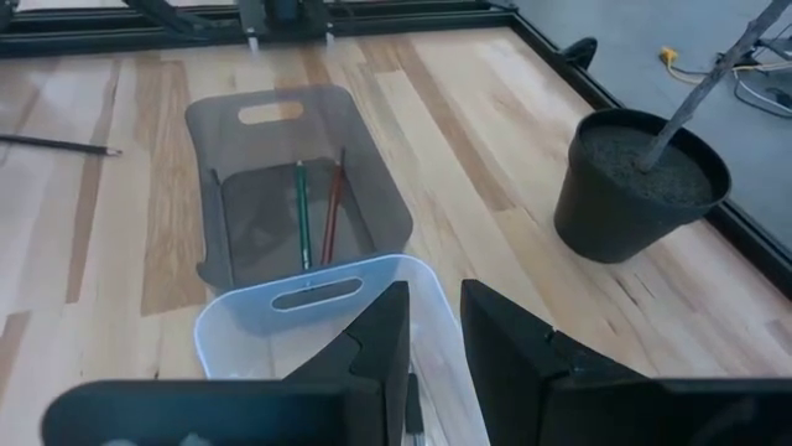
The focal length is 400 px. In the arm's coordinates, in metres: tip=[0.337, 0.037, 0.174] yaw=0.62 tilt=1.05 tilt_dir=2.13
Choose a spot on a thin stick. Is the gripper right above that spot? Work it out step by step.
Thin stick: pixel (760, 24)
Spot straight below the gripper: (380, 444)
Offset right in the image: about 0.212 m
Offset up in the image: about 0.195 m
Image right, in the arm's axes = (cos(yaw), sin(yaw)) = (cos(0.62), sin(0.62)) = (0.814, 0.581)
Image up, in the arm's axes = (-sin(yaw), cos(yaw)) = (-0.581, 0.814)
Move = offset right * image right + offset up * image up = 0.212 * (0.814, 0.581) + 0.195 * (-0.581, 0.814) = (0.059, 0.282) m
New position = tip + move = (0.337, 0.037) + (0.059, 0.282) = (0.396, 0.319) m
Distance to move = sqrt(0.059^2 + 0.282^2) = 0.288 m
Lined up (within 0.02 m)? 0.288 >= 0.02, so no
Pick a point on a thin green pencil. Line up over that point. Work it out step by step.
Thin green pencil: pixel (301, 167)
Spot straight below the gripper: (380, 444)
Offset right in the image: about -0.087 m
Offset up in the image: about 0.249 m
Image right, in the arm's axes = (cos(yaw), sin(yaw)) = (cos(0.62), sin(0.62)) = (0.814, 0.581)
Image up, in the arm's axes = (-sin(yaw), cos(yaw)) = (-0.581, 0.814)
Move = offset right * image right + offset up * image up = -0.087 * (0.814, 0.581) + 0.249 * (-0.581, 0.814) = (-0.215, 0.152) m
New position = tip + move = (0.337, 0.037) + (-0.215, 0.152) = (0.122, 0.189) m
Distance to move = sqrt((-0.215)^2 + 0.152^2) = 0.263 m
Already lined up (within 0.02 m)? 0.263 >= 0.02, so no
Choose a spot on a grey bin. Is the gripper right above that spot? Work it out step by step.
Grey bin: pixel (249, 154)
Spot straight below the gripper: (380, 444)
Offset right in the image: about -0.136 m
Offset up in the image: about 0.245 m
Image right, in the arm's axes = (cos(yaw), sin(yaw)) = (cos(0.62), sin(0.62)) = (0.814, 0.581)
Image up, in the arm's axes = (-sin(yaw), cos(yaw)) = (-0.581, 0.814)
Move = offset right * image right + offset up * image up = -0.136 * (0.814, 0.581) + 0.245 * (-0.581, 0.814) = (-0.253, 0.120) m
New position = tip + move = (0.337, 0.037) + (-0.253, 0.120) = (0.084, 0.157) m
Distance to move = sqrt((-0.253)^2 + 0.120^2) = 0.280 m
Lined up (within 0.02 m)? 0.280 >= 0.02, so no
